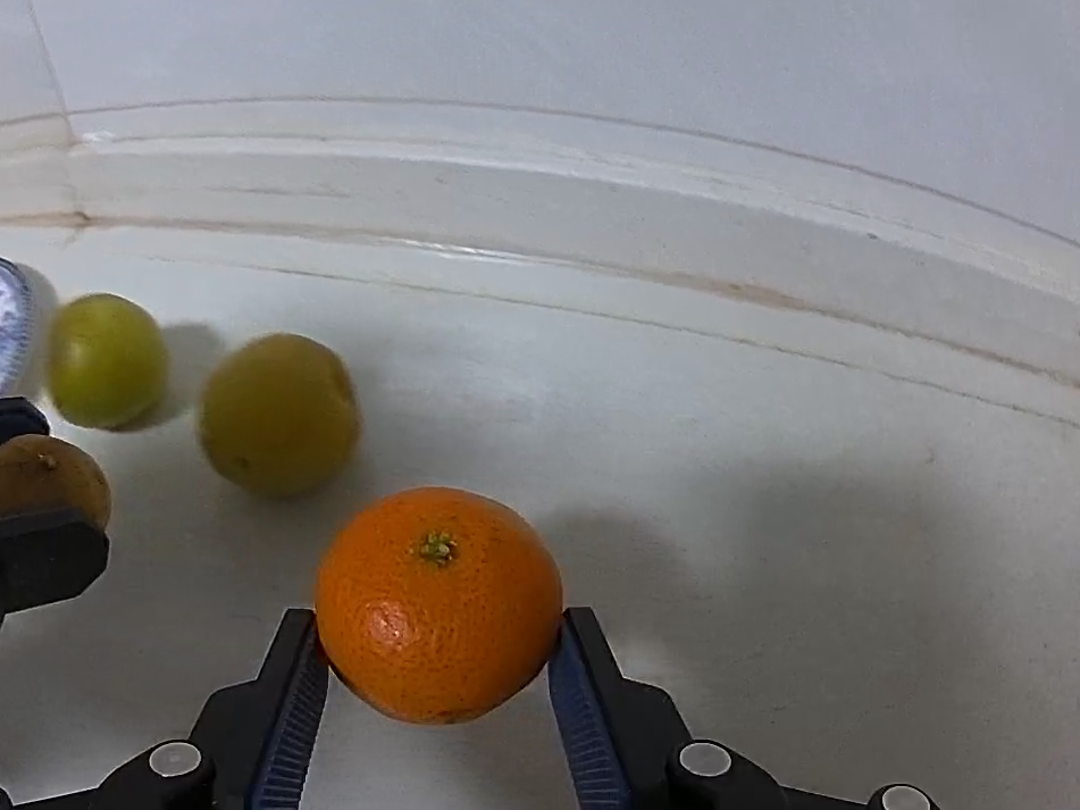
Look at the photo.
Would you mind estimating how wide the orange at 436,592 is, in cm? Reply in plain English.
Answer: I'd put it at 3.9 cm.
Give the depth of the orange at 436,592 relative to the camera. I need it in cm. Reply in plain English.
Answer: I'd say 10.1 cm.
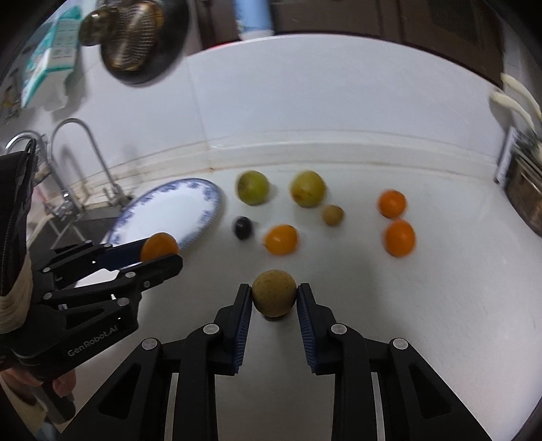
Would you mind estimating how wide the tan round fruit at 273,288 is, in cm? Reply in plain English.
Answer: I'd put it at 2.4 cm.
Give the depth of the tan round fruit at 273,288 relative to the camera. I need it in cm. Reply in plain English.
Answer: I'd say 10.9 cm.
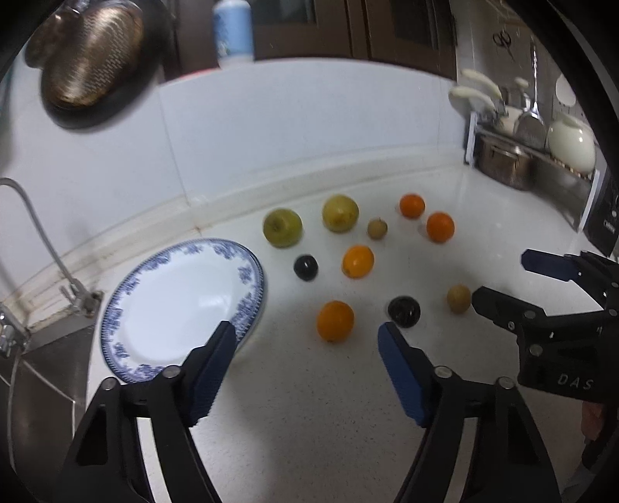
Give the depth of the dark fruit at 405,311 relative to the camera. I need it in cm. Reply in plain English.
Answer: I'd say 18.5 cm.
